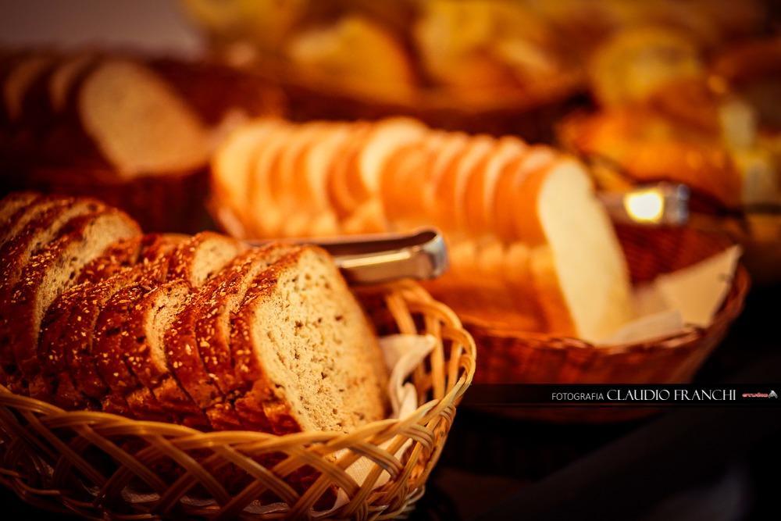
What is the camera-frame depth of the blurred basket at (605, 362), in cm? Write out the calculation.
Edges: (460, 318), (736, 318)
True size across the line of sight ≈ 13.7 cm
Apparent size = 736 - 460 = 276 px
Focal length ≈ 1220 px
Distance from the camera = focal length × true size / apparent size = 1220 × 13.7 / 276 = 60.6 cm
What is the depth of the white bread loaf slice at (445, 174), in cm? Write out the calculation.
Edges: (442, 131), (442, 230)
True size across the line of sight ≈ 5.6 cm
Apparent size = 230 - 131 = 99 px
Distance from the camera = focal length × true size / apparent size = 1220 × 5.6 / 99 = 69.0 cm
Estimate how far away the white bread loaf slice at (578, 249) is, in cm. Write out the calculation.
Edges: (558, 160), (612, 335)
True size across the line of sight ≈ 10.1 cm
Apparent size = √((612 - 558)² + (335 - 160)²) = 183 px
Distance from the camera = focal length × true size / apparent size = 1220 × 10.1 / 183 = 67.3 cm
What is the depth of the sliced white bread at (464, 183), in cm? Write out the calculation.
Edges: (468, 144), (468, 232)
True size across the line of sight ≈ 5.0 cm
Apparent size = 232 - 144 = 88 px
Distance from the camera = focal length × true size / apparent size = 1220 × 5.0 / 88 = 69.3 cm
